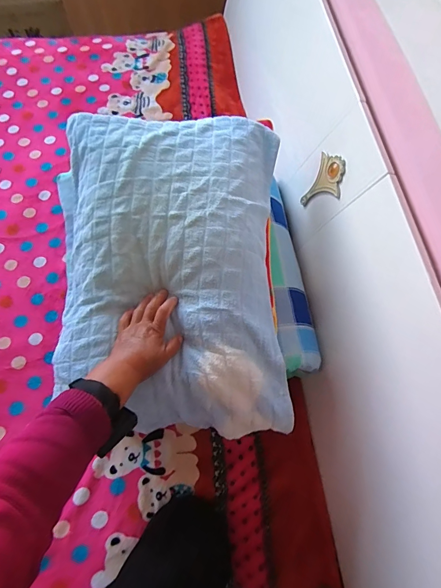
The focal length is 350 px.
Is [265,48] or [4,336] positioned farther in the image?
[265,48]

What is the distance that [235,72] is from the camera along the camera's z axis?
1.064m

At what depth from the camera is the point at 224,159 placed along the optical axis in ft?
2.043

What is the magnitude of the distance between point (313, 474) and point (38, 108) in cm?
121.2

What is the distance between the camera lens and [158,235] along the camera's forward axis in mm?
578

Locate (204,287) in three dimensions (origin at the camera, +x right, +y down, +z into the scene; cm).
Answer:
(-2.5, -1.1, 55.8)

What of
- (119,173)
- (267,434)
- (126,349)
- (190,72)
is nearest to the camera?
(126,349)

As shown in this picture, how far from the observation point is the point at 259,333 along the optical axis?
0.553 meters

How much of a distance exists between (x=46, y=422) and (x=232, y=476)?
44.1 cm

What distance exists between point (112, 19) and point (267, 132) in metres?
1.365

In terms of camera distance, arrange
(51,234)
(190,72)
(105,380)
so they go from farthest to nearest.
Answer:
(190,72)
(51,234)
(105,380)

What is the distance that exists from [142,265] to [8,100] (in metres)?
0.856

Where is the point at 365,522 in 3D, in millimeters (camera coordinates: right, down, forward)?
(260, 407, 627)

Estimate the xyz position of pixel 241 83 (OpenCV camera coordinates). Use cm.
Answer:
(6.4, -64.3, 105.6)

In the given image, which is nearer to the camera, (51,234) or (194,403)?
(194,403)

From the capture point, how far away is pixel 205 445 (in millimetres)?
729

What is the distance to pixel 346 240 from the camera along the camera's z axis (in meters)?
0.639

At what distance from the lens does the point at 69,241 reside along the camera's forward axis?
26.16 inches

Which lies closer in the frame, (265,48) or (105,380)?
(105,380)

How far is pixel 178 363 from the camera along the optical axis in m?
0.559

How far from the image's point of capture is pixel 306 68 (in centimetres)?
89.1

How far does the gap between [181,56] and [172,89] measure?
13.7 centimetres

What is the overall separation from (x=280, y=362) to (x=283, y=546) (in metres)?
0.383
